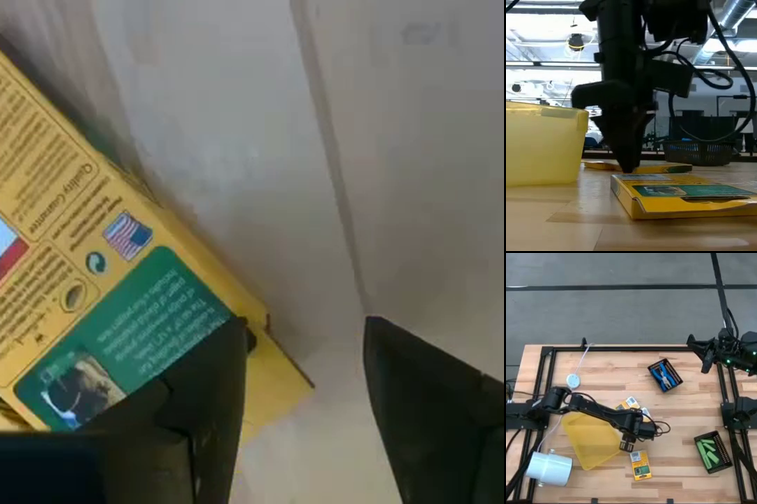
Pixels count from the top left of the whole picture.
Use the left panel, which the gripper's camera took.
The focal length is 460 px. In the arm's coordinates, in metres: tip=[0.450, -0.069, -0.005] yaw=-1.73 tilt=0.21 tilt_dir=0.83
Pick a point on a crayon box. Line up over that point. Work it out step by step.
Crayon box: pixel (41, 303)
Where the gripper would land: (310, 330)
Error right in the picture ≈ -0.061 m
Error up in the picture ≈ 0.009 m
Picture right, in the arm's axes = (cos(yaw), sin(yaw)) = (cos(-1.73), sin(-1.73)) = (-0.159, -0.987)
Picture up, in the arm's axes = (-sin(yaw), cos(yaw)) = (0.987, -0.159)
Move = error right * picture right + error up * picture up = -0.061 * (-0.159, -0.987) + 0.009 * (0.987, -0.159) = (0.019, 0.059) m
Target = tip + move = (0.450, -0.069) + (0.019, 0.059) = (0.469, -0.010) m
Length of the move = sqrt(0.019^2 + 0.059^2) = 0.062 m
Already lined up (within 0.02 m)? 0.062 >= 0.02, so no
